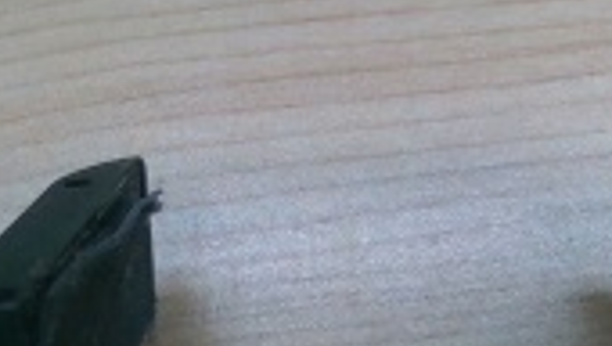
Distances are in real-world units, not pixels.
[request] how far is it pixel [275, 315] to pixel [372, 37]
Reply in plain English.
[reply] They're about 0.051m apart.
[request] Pixel [372, 37] is how far from the camera? Reply in plain English.
[reply] Roughly 0.131m from the viewpoint.
[request] distance camera pixel [577, 163]
Reply in plain English.
[reply] The camera is 0.119m from pixel [577, 163].
[request] How far away does pixel [264, 113] sit from the point where this was shot? Reply in plain English.
[reply] About 0.124m.
[request] How far is pixel [523, 156] from where the picture was taken? Reply in plain English.
[reply] Roughly 0.119m.
